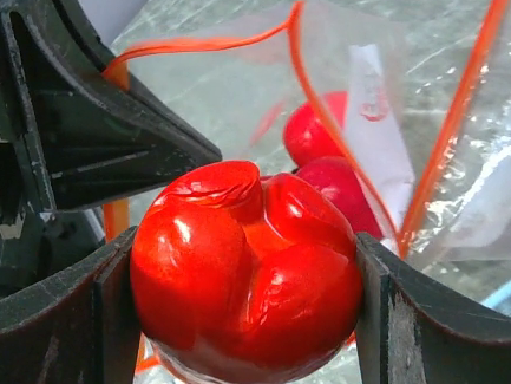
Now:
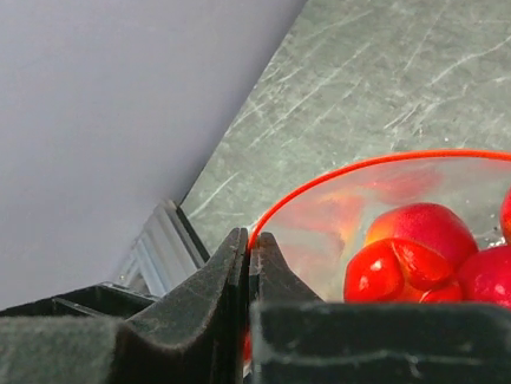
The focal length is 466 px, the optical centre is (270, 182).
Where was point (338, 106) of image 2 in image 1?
[226, 19]
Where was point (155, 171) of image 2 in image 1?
hidden
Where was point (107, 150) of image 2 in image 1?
out of view
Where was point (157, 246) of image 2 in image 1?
hidden
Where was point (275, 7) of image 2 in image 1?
out of view
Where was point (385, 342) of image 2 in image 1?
on the gripper
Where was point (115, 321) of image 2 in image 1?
on the gripper
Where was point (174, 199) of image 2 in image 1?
hidden
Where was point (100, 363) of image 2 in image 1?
on the gripper
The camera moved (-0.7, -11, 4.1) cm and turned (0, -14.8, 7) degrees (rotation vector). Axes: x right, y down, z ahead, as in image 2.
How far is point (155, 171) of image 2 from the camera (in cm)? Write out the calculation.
In image 1: hidden, so can't triangulate
Estimated depth: about 64.9 cm
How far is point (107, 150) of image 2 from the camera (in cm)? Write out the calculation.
In image 1: out of view, so can't triangulate
Estimated depth: about 59.5 cm
